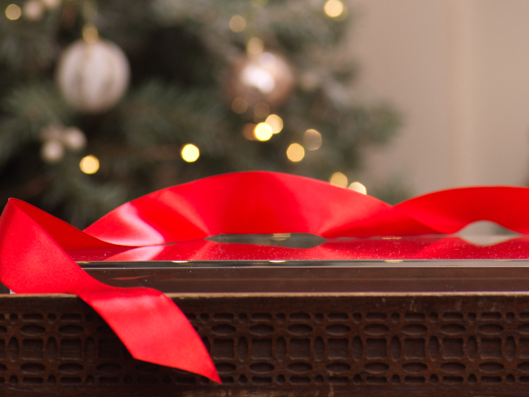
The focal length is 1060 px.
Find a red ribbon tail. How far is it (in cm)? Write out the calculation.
Location: (153, 328)
Endpoints: (77, 293), (219, 380)
Size in pixels = sqrt((219 - 77)**2 + (380 - 293)**2) = 167 px
Physical size ~ 8.5 cm
Distance = focal length * physical size / size in pixels = 1060 * 8.5 / 167 = 54.0 cm
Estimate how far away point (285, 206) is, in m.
0.652
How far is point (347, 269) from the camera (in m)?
0.573
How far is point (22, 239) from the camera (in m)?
0.576
